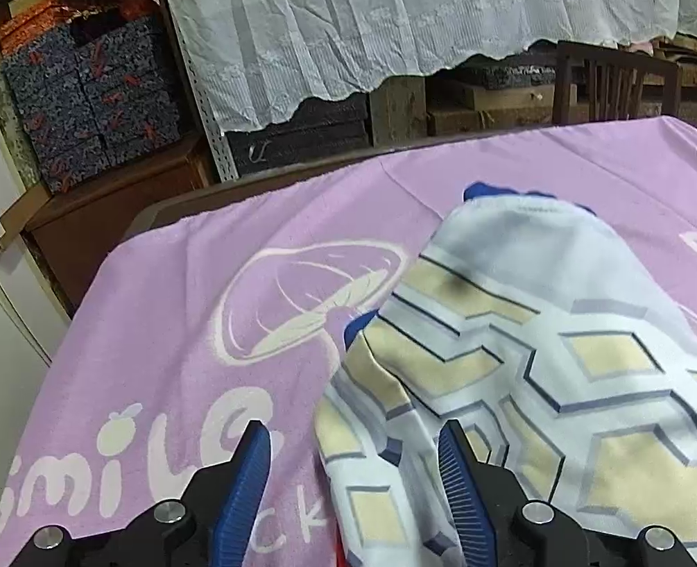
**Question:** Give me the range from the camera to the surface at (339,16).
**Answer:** 84.3 centimeters

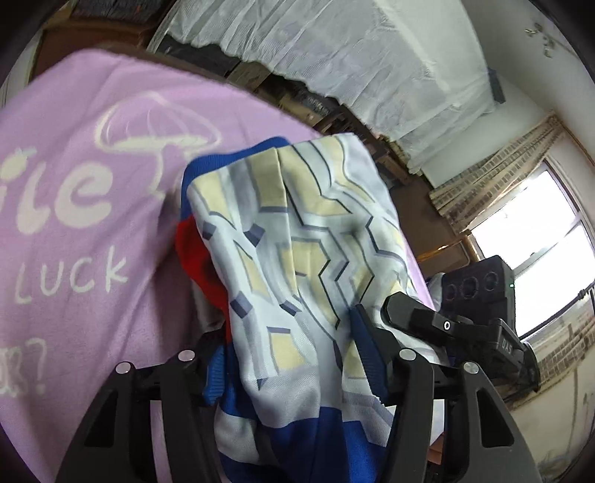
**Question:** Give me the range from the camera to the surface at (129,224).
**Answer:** 11.3 centimeters

